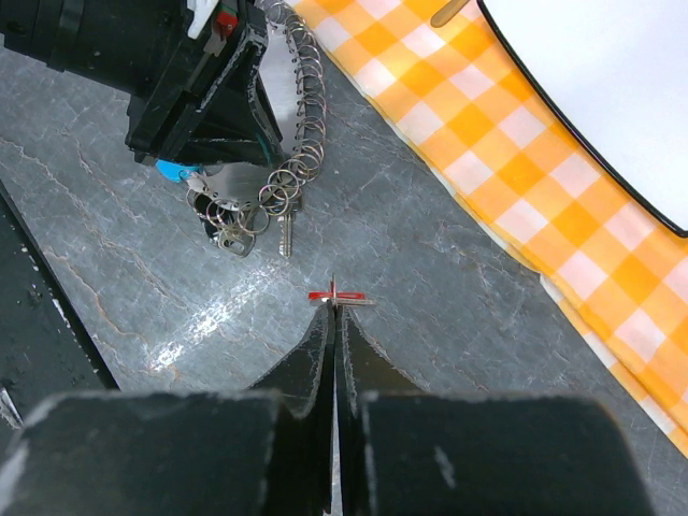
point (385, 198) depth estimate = 30 cm.
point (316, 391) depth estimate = 8 cm.
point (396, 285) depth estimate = 29 cm.
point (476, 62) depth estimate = 31 cm.
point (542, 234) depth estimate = 28 cm.
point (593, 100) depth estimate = 29 cm.
